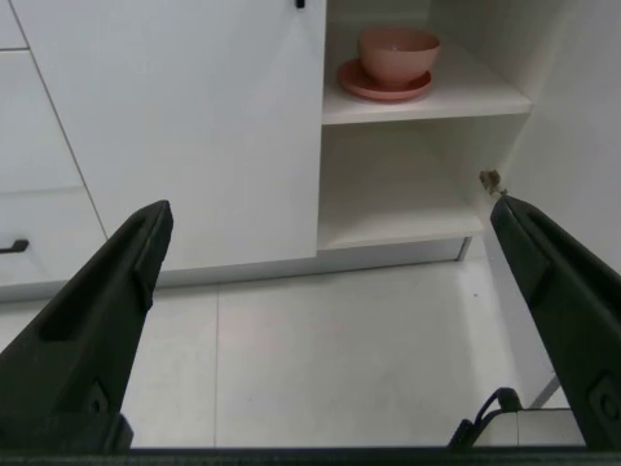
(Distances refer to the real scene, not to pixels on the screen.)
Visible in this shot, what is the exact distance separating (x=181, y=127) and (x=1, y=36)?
0.239 meters

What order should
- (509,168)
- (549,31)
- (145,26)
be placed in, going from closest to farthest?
(145,26)
(549,31)
(509,168)

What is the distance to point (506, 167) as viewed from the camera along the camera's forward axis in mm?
807

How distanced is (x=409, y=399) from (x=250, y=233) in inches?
16.08

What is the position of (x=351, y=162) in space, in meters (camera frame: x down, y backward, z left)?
(-0.170, -1.032, -0.098)

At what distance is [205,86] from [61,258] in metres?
0.427

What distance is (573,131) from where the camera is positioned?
65.5 cm

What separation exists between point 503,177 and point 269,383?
586 millimetres

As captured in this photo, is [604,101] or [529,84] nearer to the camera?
[604,101]

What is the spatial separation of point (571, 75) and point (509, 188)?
22.3cm

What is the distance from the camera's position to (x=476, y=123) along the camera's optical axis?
87.0cm

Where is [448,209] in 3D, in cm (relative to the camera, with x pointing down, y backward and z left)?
(-5.2, -93.7, -30.3)

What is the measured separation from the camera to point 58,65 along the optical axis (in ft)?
1.826

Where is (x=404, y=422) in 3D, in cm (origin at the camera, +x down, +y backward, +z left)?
(32.3, -71.5, -15.9)

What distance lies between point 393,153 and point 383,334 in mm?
461

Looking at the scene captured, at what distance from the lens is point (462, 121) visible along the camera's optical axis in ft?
3.002

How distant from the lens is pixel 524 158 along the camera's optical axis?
0.756m

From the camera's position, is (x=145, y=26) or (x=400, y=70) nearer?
(x=145, y=26)

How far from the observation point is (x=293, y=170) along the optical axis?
0.697 m

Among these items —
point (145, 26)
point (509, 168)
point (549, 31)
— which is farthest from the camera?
point (509, 168)

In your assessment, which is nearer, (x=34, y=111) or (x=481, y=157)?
(x=34, y=111)

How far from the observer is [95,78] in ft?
1.878

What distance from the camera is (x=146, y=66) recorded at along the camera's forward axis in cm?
57.2
